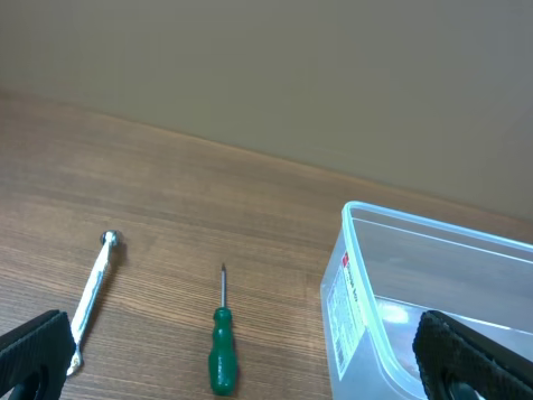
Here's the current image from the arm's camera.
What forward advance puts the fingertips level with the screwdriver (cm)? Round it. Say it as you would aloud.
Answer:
Eleven centimetres.
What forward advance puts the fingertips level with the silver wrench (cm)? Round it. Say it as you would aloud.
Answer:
Twenty-one centimetres.
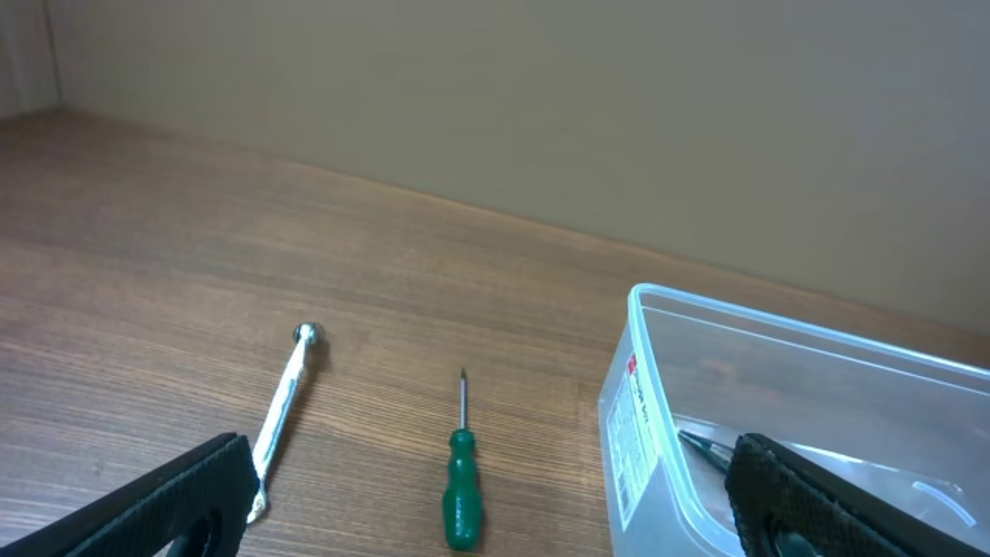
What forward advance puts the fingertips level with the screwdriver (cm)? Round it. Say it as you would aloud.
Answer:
Eleven centimetres.
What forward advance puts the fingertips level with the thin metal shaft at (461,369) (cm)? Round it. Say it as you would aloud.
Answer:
Twenty-three centimetres.
